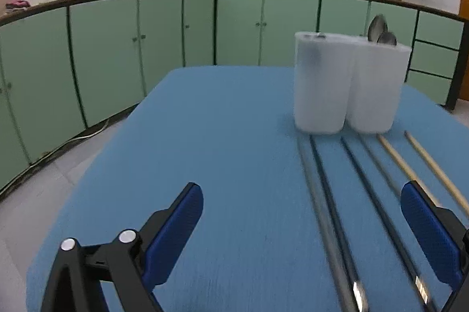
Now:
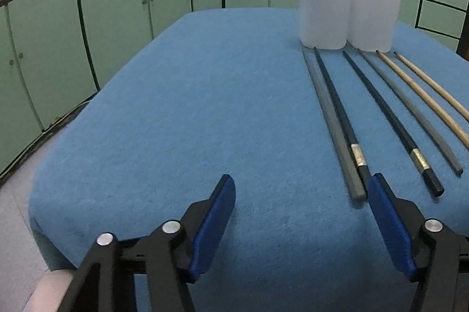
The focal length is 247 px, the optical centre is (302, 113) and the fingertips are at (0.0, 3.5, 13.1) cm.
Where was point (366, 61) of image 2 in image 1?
[366, 150]
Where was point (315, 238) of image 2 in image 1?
out of view
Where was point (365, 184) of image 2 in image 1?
out of view
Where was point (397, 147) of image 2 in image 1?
[399, 276]
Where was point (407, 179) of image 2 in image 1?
out of view
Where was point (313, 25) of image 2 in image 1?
[309, 108]
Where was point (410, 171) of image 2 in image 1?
[411, 304]
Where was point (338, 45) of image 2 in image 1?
[335, 128]
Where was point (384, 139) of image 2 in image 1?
[386, 267]
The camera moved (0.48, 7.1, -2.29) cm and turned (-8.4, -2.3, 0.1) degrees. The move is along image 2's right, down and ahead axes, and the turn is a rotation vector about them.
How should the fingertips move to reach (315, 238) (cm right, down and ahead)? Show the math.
Same point in image 1: out of view, so can't triangulate
Depth by eye ≈ 11.5 cm
Right of the camera ≈ 0.7 cm
Down from the camera ≈ 6.4 cm
From the fingertips = (right, down, depth) − fingertips = (0.7, 6.4, 11.5) − (0.0, 3.5, 13.1) = (0.7, 2.9, -1.6) cm
Would closing now pinch that exact spot? no
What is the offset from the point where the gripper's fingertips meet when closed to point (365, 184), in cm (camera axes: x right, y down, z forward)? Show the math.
Same point in image 1: out of view, so can't triangulate
Depth by eye ≈ 14.1 cm
Right of the camera ≈ 3.8 cm
Down from the camera ≈ 4.3 cm
From the fingertips = (right, down, depth) − fingertips = (3.8, 4.3, 14.1) − (0.0, 3.5, 13.1) = (3.8, 0.8, 1.0) cm
Would closing now pinch that exact spot? maybe
